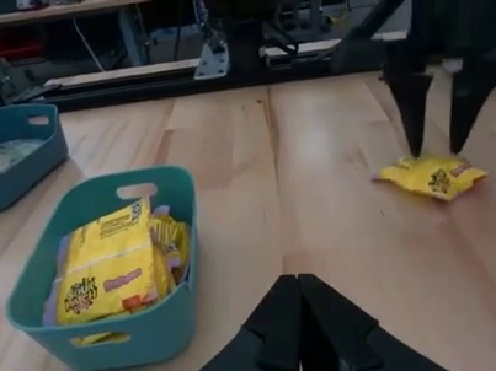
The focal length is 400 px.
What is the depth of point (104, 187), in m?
0.328
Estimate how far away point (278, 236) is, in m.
0.332
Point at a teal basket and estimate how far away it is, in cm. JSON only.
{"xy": [160, 327], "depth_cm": 22.9}
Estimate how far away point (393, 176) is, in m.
0.366
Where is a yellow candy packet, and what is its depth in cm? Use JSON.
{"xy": [440, 177], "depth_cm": 34.2}
